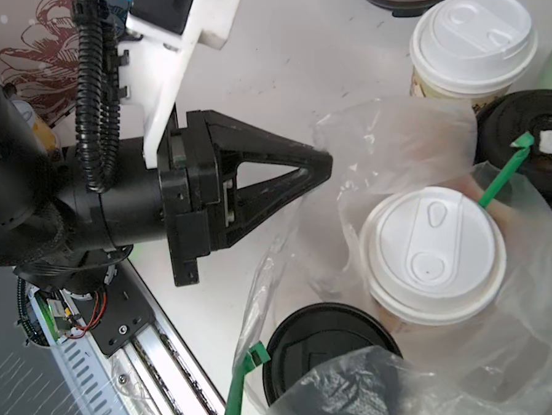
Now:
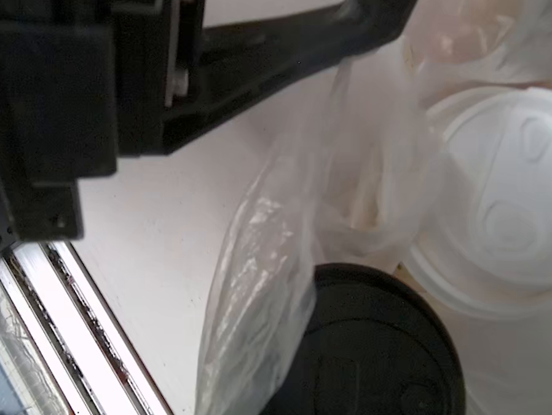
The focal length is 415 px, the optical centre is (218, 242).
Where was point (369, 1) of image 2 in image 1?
[309, 168]
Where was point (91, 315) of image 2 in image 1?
[192, 379]
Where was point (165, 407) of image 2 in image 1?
out of view
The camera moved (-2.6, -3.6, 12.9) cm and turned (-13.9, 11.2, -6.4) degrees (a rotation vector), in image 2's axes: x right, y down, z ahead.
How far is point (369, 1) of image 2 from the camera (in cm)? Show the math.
In image 1: (309, 168)
Lens distortion: small, but non-square pixels can throw off triangulation
Depth ≈ 10.7 cm
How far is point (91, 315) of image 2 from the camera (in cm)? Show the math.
In image 1: (192, 379)
Lens distortion: small, but non-square pixels can throw off triangulation
Depth ≈ 33.3 cm
